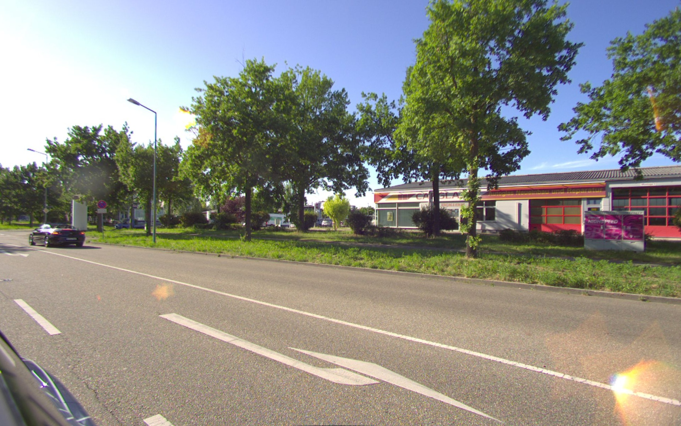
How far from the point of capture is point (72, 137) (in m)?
33.0

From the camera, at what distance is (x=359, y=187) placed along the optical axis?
29.9 metres

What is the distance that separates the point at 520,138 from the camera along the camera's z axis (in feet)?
37.5

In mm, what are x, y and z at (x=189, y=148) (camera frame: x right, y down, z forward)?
(-8644, -3669, 20984)

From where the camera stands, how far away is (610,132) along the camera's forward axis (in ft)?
49.9

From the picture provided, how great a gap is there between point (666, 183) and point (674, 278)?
2025cm

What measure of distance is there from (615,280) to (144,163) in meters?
28.4

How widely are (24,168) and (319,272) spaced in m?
67.8

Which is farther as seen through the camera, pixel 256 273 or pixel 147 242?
pixel 147 242

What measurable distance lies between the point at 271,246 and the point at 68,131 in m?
27.3

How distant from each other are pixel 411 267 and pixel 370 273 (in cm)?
135

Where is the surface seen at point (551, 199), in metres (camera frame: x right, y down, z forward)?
(16.83, -0.95, 27.55)

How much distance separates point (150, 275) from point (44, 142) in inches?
1275

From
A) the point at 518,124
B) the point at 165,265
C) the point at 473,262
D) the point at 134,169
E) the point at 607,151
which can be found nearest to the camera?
the point at 473,262

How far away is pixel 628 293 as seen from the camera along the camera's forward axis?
773 cm

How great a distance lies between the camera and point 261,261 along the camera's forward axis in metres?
14.6

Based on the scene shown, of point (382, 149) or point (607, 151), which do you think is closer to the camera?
point (607, 151)

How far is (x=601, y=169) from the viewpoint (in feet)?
103

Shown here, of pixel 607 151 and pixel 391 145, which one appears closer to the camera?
pixel 607 151

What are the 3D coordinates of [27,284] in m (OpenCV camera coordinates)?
(-7.28, 1.67, 8.35)

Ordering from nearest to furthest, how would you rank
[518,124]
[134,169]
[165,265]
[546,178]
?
[518,124] < [165,265] < [134,169] < [546,178]

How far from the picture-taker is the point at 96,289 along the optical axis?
7.81 metres

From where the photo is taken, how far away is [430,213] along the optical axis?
22.2 metres
